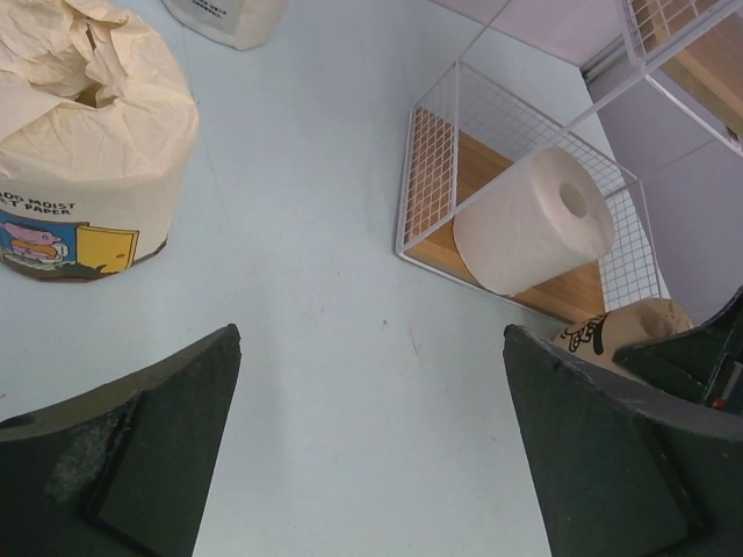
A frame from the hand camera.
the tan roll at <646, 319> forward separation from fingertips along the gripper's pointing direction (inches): 5.6
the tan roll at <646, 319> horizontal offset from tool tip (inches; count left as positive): -9.3
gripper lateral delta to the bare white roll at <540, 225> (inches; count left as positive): -5.5
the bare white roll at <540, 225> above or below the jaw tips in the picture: above
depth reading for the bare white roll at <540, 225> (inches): 14.7
